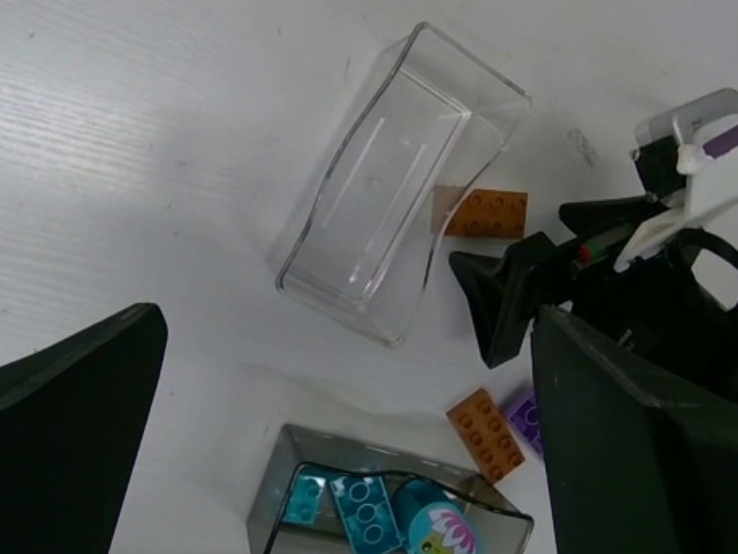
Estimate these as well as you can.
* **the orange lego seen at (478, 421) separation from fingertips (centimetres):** 31.4
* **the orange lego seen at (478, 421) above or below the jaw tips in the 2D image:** below
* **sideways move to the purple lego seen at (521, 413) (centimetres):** 11.7 right
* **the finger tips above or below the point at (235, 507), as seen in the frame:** above
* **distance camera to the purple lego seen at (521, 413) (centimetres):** 43.1
